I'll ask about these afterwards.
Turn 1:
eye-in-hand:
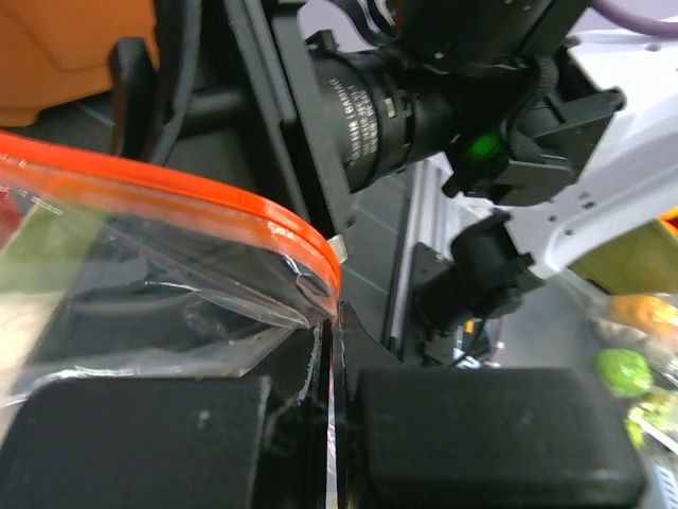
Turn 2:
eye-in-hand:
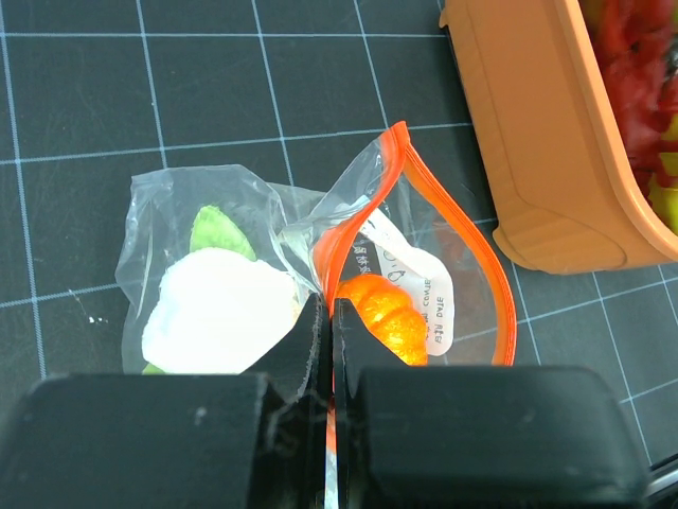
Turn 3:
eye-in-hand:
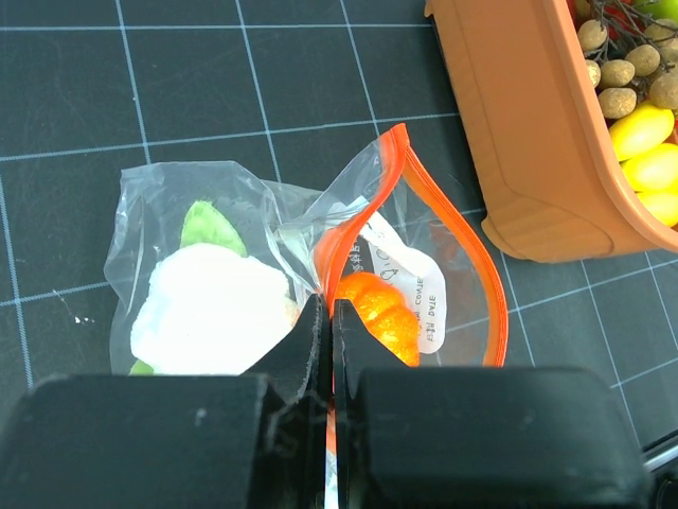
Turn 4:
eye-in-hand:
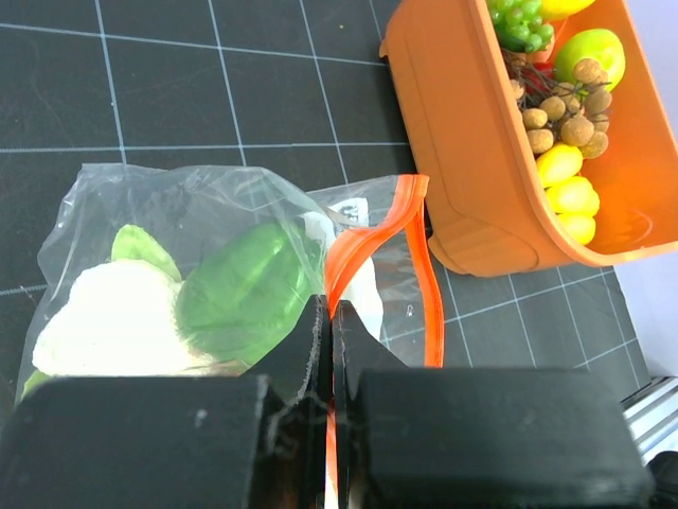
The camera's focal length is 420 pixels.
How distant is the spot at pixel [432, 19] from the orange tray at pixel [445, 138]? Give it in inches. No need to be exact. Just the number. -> 5
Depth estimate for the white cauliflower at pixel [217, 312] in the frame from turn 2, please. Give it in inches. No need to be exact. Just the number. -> 11
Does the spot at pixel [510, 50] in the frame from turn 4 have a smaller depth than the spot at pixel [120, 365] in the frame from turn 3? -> No.
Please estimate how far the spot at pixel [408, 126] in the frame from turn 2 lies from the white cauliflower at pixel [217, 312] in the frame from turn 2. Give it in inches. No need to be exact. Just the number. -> 11
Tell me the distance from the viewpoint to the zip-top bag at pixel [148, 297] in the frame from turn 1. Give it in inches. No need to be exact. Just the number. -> 4
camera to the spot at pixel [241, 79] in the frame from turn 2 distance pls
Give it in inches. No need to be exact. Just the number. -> 15
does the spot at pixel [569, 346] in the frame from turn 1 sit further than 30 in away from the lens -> No.
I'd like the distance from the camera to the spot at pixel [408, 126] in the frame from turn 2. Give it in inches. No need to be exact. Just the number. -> 17
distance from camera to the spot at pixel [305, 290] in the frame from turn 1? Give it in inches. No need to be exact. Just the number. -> 5
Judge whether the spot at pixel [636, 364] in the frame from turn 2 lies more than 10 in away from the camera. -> Yes.
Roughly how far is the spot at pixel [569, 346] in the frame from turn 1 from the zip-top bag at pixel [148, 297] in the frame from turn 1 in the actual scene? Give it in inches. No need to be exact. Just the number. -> 26
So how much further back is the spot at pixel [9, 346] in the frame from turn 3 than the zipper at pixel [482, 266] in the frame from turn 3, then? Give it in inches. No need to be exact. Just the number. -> 3
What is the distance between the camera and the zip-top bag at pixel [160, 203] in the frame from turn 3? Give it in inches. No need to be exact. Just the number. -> 13
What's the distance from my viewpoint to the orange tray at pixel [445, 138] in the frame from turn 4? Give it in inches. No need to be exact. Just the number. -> 17
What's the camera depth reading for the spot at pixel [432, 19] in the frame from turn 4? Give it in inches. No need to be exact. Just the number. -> 16
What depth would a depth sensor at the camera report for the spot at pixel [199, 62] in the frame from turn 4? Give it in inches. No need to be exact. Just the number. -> 16
